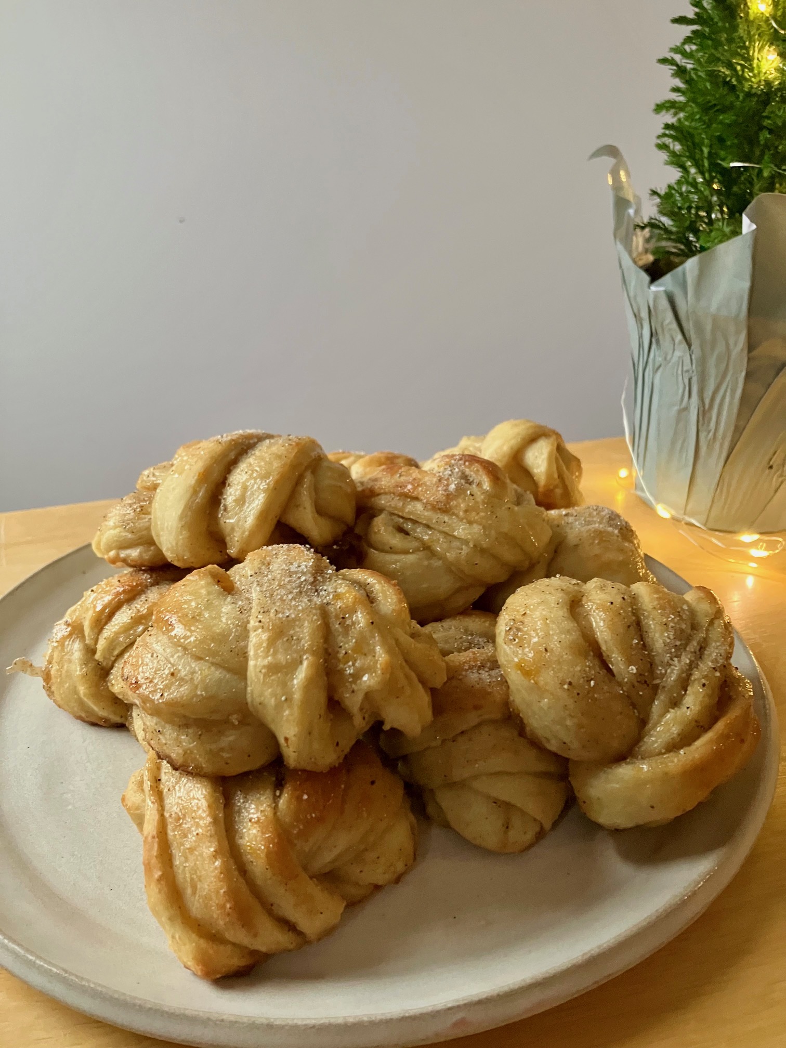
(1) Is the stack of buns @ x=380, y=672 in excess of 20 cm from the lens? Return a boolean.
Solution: True
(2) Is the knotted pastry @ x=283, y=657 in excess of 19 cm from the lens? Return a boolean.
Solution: True
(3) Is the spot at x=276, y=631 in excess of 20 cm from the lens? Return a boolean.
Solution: True
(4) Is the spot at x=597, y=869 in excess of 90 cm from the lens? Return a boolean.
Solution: False
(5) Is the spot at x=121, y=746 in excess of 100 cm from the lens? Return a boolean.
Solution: False
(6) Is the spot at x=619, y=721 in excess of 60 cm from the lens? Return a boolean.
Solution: False
